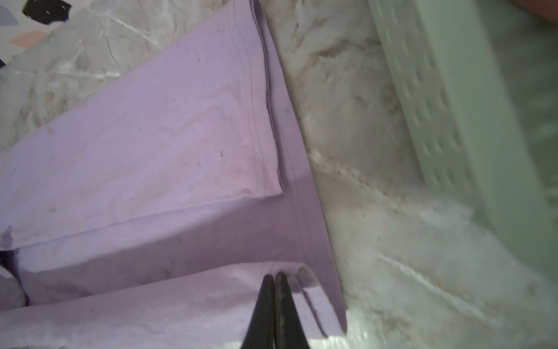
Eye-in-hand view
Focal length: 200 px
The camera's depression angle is 72°.
